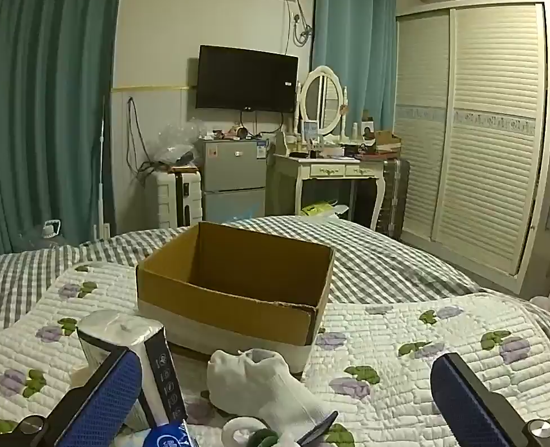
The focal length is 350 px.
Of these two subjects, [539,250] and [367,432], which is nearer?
[367,432]

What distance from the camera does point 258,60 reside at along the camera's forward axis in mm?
2207

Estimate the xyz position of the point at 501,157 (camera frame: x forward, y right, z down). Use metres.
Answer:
(1.941, 1.507, -0.474)

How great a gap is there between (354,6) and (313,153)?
1389 millimetres

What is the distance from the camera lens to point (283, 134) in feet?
7.807

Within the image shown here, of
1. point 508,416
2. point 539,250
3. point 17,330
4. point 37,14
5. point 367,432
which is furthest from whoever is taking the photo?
point 539,250

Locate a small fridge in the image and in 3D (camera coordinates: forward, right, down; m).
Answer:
(232, 180), at (2.045, -0.250, -0.253)

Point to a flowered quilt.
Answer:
[401,380]

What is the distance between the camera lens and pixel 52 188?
1.906 metres

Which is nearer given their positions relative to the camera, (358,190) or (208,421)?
(208,421)

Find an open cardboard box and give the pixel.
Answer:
(232, 287)

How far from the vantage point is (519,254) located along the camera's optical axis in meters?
1.879

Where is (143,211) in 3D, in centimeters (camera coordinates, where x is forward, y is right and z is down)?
(218.8, -86.7, -9.0)

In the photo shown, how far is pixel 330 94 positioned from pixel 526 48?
1513mm

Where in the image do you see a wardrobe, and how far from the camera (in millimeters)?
(474, 127), 2113 millimeters

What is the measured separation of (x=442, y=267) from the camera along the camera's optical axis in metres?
0.642

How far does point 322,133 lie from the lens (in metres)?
2.537

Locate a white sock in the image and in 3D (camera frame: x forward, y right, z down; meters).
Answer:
(266, 389), at (0.295, -0.009, 0.152)

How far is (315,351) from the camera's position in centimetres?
44.2

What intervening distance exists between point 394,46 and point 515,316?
2909mm

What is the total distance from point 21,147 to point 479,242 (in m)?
3.161

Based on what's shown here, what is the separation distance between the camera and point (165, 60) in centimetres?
200.2

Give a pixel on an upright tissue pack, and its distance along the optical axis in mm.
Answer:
(162, 374), 271 mm
